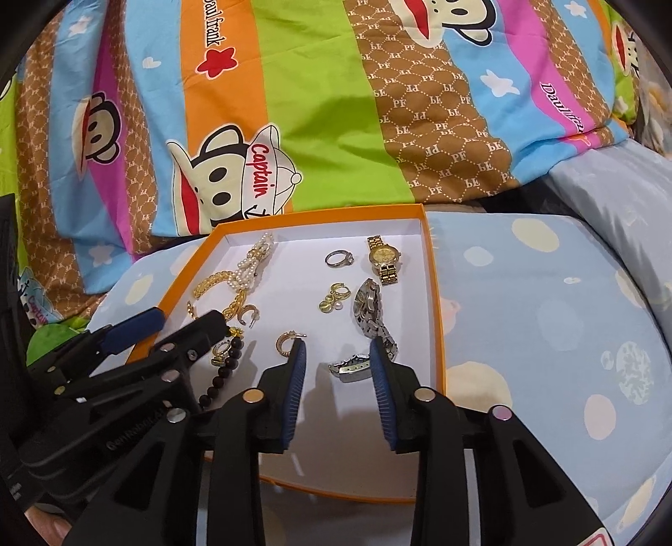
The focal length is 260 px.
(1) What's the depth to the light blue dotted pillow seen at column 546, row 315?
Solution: Somewhere near 13.4cm.
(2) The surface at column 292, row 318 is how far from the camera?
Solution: About 18.4cm from the camera.
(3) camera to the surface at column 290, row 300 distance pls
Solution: The depth is 19.8cm.
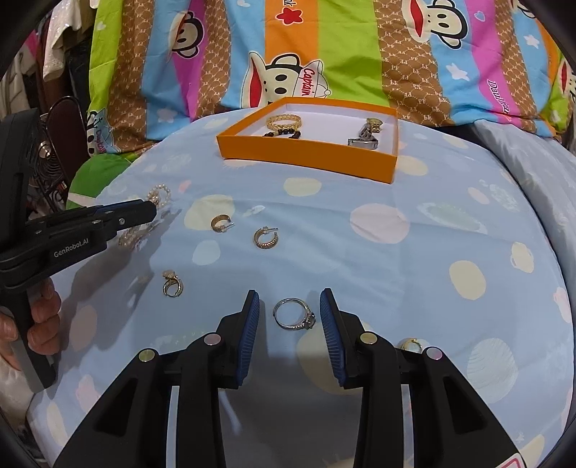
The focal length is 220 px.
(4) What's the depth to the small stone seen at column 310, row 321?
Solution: Somewhere near 12.3cm.
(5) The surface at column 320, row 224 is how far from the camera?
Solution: About 17.2cm from the camera.
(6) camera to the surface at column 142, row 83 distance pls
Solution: The depth is 39.4cm.
